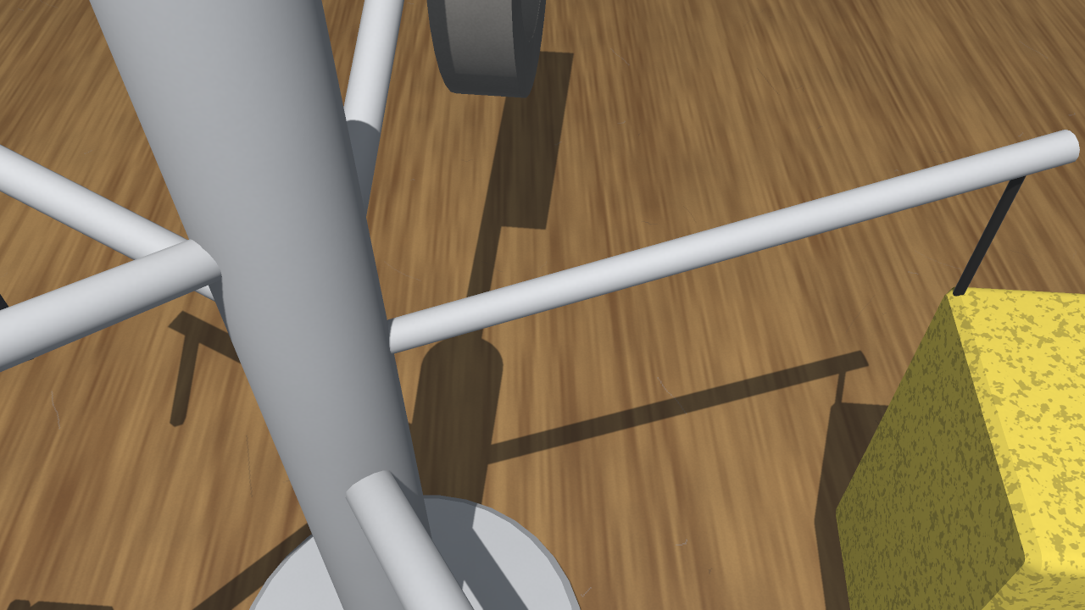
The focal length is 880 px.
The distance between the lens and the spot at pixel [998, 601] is 0.170 m.
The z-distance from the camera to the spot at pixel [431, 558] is 0.162 m.
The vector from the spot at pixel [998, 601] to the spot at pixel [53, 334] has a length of 0.171 m.
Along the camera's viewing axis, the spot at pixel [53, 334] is 0.116 m out.
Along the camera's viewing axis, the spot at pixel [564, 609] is 0.287 m out.
